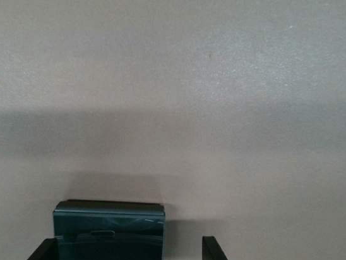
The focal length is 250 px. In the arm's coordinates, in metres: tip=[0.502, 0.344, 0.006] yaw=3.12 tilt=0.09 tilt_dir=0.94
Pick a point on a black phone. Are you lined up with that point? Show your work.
Black phone: pixel (110, 253)
Going straight down, the gripper lands at: (130, 241)
Error right in the image ≈ -0.010 m
Error up in the image ≈ 0.004 m
Image right, in the arm's axes = (cos(yaw), sin(yaw)) = (cos(3.12), sin(3.12)) = (-1.000, 0.022)
Image up, in the arm's axes = (-sin(yaw), cos(yaw)) = (-0.022, -1.000)
Move = error right × image right + error up × image up = -0.010 × (-1.000, 0.022) + 0.004 × (-0.022, -1.000) = (0.010, -0.004) m
New position = tip + move = (0.502, 0.344) + (0.010, -0.004) = (0.512, 0.340) m
Length of the move = √(0.010² + (-0.004)²) = 0.011 m
Lined up (within 0.02 m)? 0.011 < 0.02, so yes
